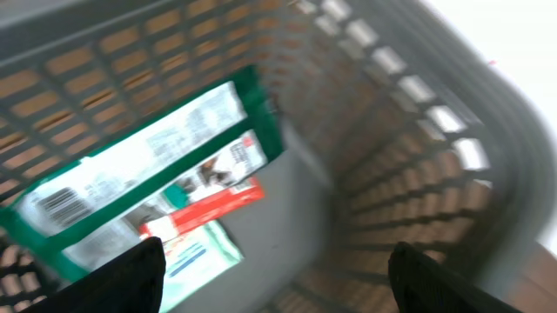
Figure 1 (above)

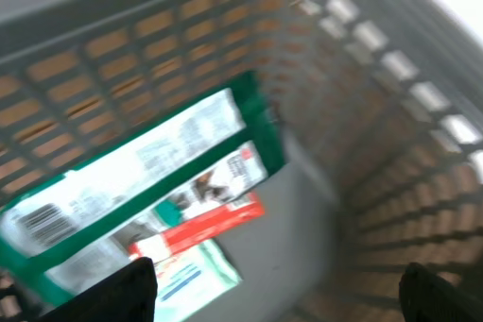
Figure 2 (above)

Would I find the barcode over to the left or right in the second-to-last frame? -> left
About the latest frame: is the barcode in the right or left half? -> left
